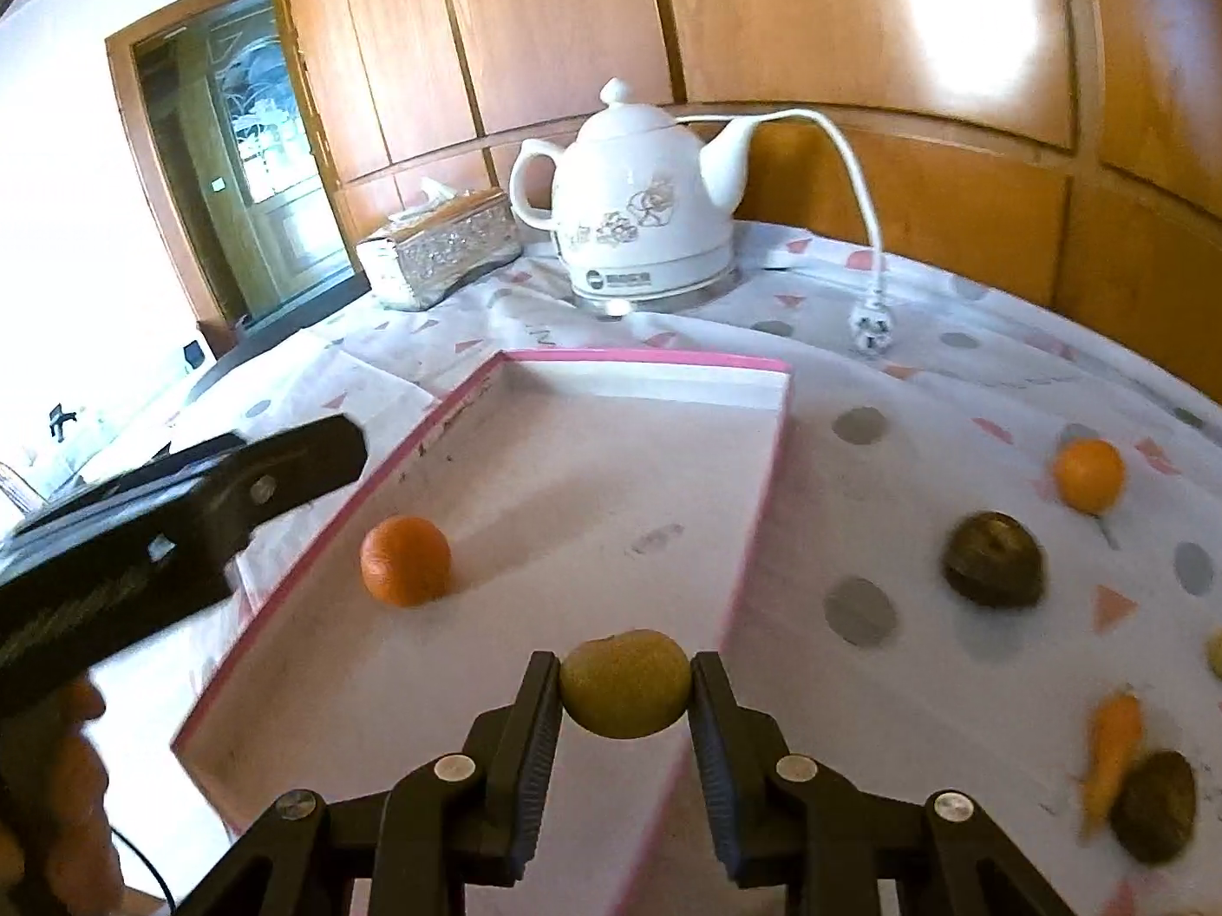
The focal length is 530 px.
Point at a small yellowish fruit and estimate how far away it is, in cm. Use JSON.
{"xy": [627, 687], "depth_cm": 10.1}
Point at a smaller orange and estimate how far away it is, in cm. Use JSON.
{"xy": [406, 554], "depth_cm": 20.0}
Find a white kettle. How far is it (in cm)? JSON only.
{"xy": [646, 202], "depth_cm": 33.8}
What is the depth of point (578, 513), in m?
0.243
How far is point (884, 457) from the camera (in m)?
0.237
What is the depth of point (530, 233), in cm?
59.5
